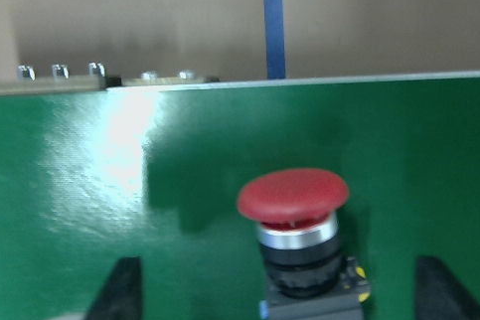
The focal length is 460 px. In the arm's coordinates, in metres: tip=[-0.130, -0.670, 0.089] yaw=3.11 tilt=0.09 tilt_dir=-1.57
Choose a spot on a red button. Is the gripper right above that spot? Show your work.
Red button: pixel (298, 195)
Going straight down, the gripper lands at: (281, 261)
Gap right in the picture ≈ 0.006 m
Gap up in the picture ≈ 0.023 m
Picture right, in the arm's axes = (cos(yaw), sin(yaw)) = (cos(3.11), sin(3.11)) = (-1.000, 0.032)
Picture up, in the arm's axes = (-sin(yaw), cos(yaw)) = (-0.032, -1.000)
Move = gap right · picture right + gap up · picture up = 0.006 · (-1.000, 0.032) + 0.023 · (-0.032, -1.000) = (-0.007, -0.023) m
New position = tip + move = (-0.130, -0.670) + (-0.007, -0.023) = (-0.137, -0.693) m
Distance to move = √((-0.007)² + (-0.023)²) = 0.024 m
Lined up (within 0.02 m)? 0.024 ≥ 0.02, so no
